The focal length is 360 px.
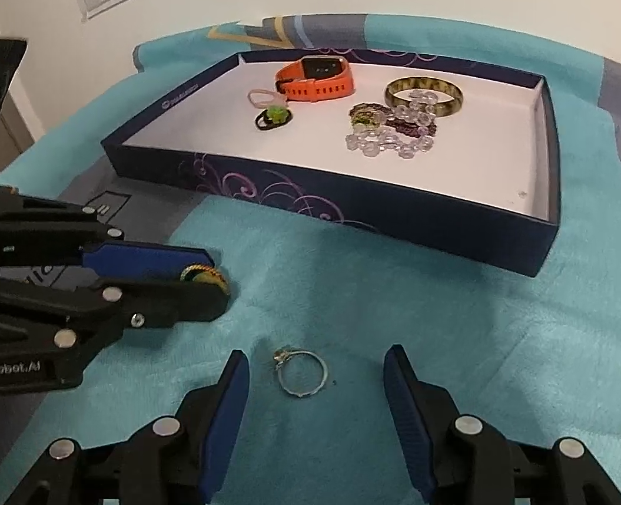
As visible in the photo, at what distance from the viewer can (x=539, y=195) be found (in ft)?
0.530

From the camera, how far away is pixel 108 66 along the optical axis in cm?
63.1

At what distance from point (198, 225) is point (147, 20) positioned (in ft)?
1.771

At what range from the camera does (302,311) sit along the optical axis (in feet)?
0.481

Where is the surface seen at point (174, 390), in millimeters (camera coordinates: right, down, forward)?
(-55, 55, 130)

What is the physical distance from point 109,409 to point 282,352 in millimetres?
81

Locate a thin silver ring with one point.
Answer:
[303,375]

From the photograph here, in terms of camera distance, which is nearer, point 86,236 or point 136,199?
point 86,236

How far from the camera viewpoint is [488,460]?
60 millimetres

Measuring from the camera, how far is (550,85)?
0.266m

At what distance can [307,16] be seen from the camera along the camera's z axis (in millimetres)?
366

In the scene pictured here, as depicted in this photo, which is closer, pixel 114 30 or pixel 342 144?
pixel 342 144

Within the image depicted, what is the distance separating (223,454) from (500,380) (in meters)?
0.096

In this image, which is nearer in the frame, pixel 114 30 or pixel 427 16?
pixel 427 16

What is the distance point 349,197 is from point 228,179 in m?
0.072

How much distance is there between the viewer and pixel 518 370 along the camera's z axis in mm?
111

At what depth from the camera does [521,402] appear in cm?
10.3

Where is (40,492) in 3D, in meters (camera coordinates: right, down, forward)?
(-0.057, 0.049, 0.046)
